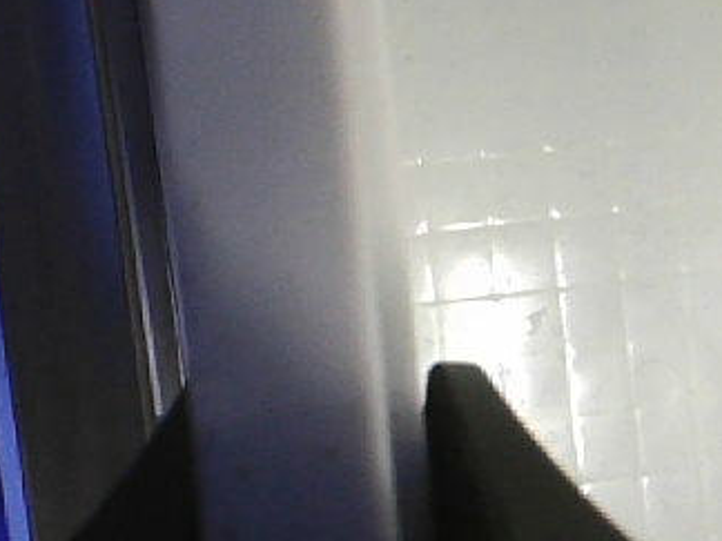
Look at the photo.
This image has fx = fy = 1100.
Q: How much distance separates the camera from the spot at (453,395)?
A: Looks like 4.3 in.
Q: Camera distance of the spot at (428,36)?
A: About 11.6 in from the camera.
Q: Guess how far the spot at (531,257) is from the lens.
A: Estimated at 11.9 in.
Q: Say the depth of the spot at (395,243).
A: Close to 3.8 in.
Q: How far does the spot at (689,70) lie from the point of view of this shot?
A: About 12.1 in.
Q: How far into the scene is the spot at (509,441), counting from the camera?
A: Somewhere near 4.0 in.
